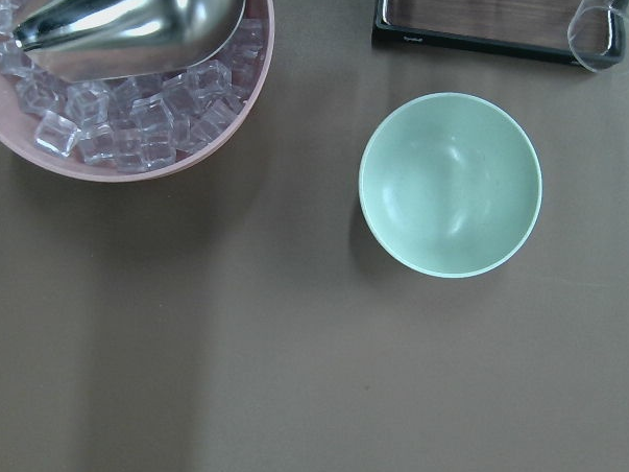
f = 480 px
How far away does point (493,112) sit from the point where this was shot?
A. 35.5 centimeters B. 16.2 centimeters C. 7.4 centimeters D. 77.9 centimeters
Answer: A.
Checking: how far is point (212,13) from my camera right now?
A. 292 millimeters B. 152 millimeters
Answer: A.
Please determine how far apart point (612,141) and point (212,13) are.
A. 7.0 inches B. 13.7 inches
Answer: B.
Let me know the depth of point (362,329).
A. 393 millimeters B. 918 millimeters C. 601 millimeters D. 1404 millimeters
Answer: A.
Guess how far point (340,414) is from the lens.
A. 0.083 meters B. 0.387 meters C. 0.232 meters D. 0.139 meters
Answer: B.
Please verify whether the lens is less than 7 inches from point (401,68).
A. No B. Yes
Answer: A.
